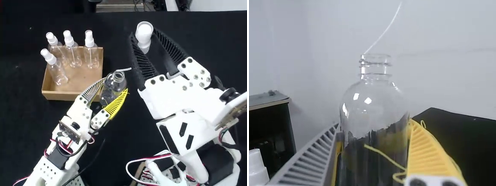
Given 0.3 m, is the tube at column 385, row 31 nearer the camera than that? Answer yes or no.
no
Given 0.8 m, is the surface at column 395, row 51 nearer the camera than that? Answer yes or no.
yes
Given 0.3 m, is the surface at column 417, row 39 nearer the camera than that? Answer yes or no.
no
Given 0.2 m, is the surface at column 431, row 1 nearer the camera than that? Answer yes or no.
no
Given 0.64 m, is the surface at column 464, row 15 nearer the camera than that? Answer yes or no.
yes
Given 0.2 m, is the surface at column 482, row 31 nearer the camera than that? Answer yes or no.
no
